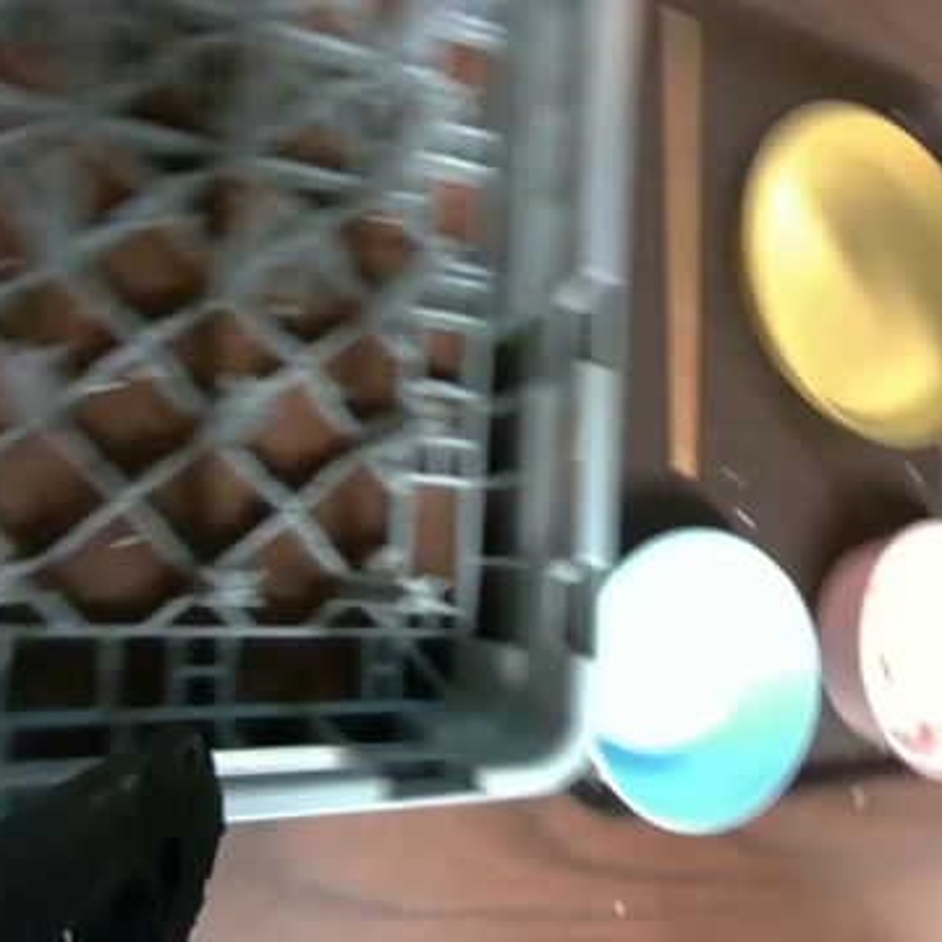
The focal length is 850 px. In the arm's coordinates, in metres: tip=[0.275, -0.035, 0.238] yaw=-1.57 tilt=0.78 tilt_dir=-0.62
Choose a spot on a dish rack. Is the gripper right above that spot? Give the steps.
Dish rack: at (184, 249)
Going straight down, the gripper lands at: (238, 652)
Gap right in the picture ≈ -0.029 m
Gap up in the picture ≈ 0.144 m
Picture right, in the arm's axes = (cos(yaw), sin(yaw)) = (cos(-1.57), sin(-1.57)) = (0.001, -1.000)
Picture up, in the arm's axes = (-sin(yaw), cos(yaw)) = (1.000, 0.001)
Move = gap right × picture right + gap up × picture up = -0.029 × (0.001, -1.000) + 0.144 × (1.000, 0.001) = (0.144, 0.029) m
Target = tip + move = (0.275, -0.035) + (0.144, 0.029) = (0.419, -0.006) m
Length of the move = √(0.144² + 0.029²) = 0.147 m
Lined up (within 0.02 m)? 0.147 ≥ 0.02, so no
